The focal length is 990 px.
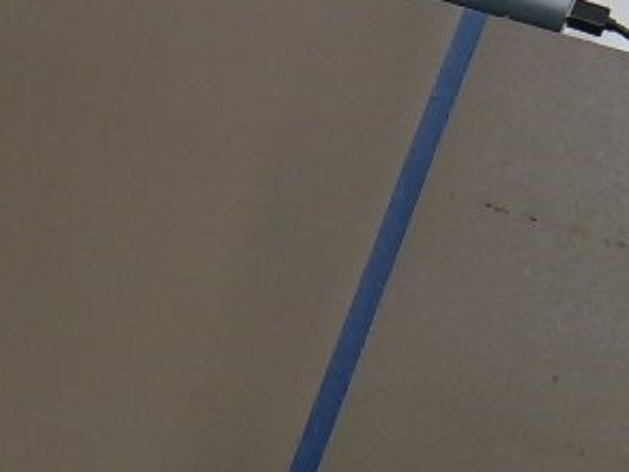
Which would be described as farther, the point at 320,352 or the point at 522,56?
the point at 522,56

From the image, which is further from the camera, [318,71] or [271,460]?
[318,71]

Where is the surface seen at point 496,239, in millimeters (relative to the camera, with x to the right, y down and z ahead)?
(70, 1, 379)

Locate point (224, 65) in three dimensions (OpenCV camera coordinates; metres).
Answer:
(-0.037, -0.069, 0.415)

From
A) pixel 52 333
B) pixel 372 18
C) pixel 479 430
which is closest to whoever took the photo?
pixel 479 430

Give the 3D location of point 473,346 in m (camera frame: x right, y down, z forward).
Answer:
(0.059, 0.041, 0.366)

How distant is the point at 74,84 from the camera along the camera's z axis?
420 mm

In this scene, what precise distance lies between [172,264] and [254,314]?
38 mm

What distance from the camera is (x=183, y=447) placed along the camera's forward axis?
1.201ft

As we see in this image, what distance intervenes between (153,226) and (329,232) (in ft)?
0.229

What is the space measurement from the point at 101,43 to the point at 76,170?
5.7 cm

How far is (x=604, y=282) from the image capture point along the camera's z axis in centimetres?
36.9

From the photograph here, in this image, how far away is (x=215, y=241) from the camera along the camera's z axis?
1.284 feet

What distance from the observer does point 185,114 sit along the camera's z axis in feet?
1.346

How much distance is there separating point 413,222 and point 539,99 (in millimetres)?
71

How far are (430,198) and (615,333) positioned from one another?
87mm

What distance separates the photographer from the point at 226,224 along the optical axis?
0.393 m

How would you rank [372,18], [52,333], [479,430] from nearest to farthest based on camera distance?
[479,430], [52,333], [372,18]

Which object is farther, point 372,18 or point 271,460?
point 372,18

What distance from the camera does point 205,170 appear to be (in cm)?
40.2

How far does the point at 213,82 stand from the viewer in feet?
1.357

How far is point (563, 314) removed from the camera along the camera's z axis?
36.7cm

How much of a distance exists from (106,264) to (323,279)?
86 mm
